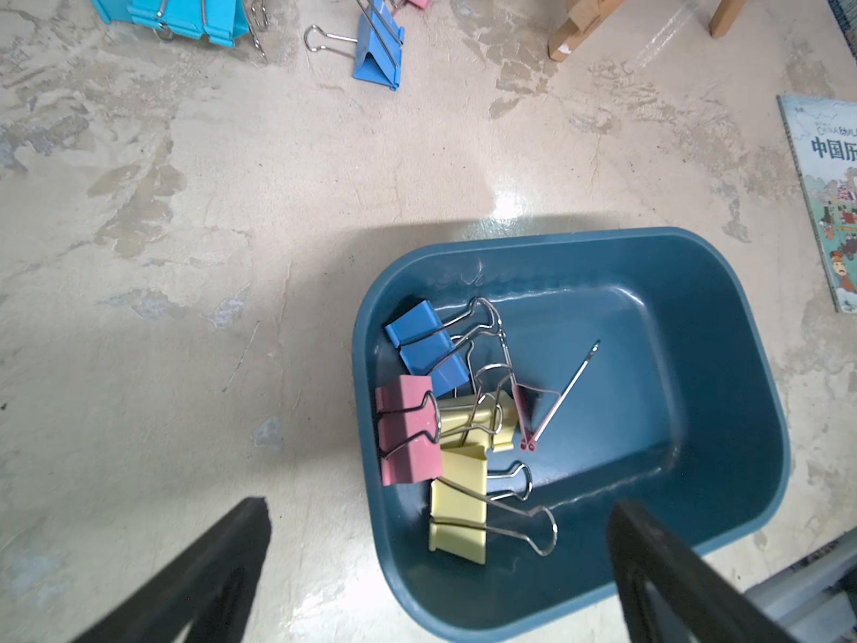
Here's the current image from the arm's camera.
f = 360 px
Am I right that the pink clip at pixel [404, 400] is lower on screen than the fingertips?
No
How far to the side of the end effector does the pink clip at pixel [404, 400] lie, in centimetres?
Left 2.0 cm
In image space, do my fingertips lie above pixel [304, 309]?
No
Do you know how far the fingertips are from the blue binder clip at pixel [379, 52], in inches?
10.5 in
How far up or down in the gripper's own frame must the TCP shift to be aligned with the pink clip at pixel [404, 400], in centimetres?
Down 3.3 cm
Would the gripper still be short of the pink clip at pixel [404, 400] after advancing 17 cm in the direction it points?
No
